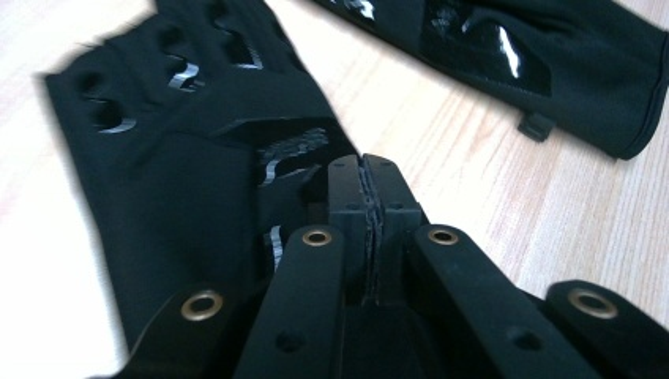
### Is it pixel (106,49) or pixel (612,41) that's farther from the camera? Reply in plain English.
It would be pixel (612,41).

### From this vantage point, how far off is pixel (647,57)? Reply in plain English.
I'd estimate 16.3 cm.

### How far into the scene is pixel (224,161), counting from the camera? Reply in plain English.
The camera is 12.9 cm from pixel (224,161).

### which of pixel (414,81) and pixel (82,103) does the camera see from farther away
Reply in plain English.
Probably pixel (414,81).

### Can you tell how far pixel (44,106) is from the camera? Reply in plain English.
Maybe 13.5 cm.

